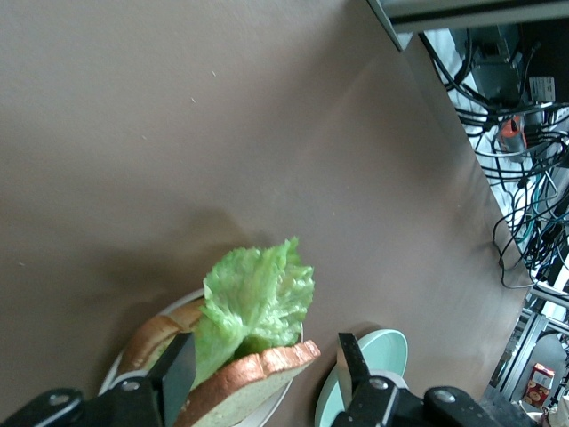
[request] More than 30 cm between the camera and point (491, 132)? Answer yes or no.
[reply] Yes.
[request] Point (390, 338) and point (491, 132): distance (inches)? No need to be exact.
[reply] 15 in.
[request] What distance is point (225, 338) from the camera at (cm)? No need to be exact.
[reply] 24 cm.
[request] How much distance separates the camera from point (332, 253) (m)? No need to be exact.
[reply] 0.40 m.
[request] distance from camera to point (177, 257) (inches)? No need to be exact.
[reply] 11 in.
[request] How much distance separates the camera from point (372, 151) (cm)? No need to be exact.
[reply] 39 cm.
